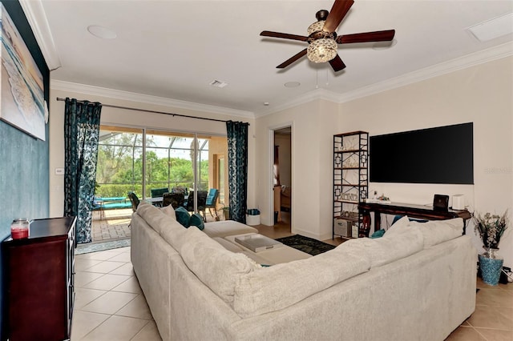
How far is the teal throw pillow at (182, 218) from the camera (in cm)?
332.6
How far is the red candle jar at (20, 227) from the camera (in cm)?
185.1
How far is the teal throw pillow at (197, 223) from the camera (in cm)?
352.2
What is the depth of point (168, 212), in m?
3.220
